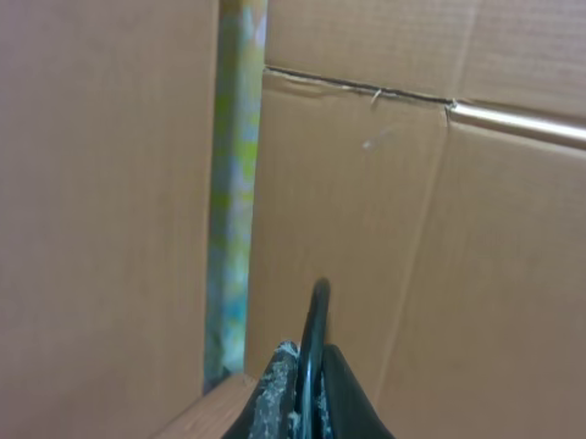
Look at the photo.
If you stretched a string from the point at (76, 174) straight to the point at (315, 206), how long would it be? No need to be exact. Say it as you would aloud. two hundred thirty millimetres
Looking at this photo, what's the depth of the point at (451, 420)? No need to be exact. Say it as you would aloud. four hundred fifteen millimetres
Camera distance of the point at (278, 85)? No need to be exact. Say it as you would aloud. four hundred twenty millimetres
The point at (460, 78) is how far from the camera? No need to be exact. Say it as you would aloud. three hundred nine millimetres
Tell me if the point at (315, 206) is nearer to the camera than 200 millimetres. no
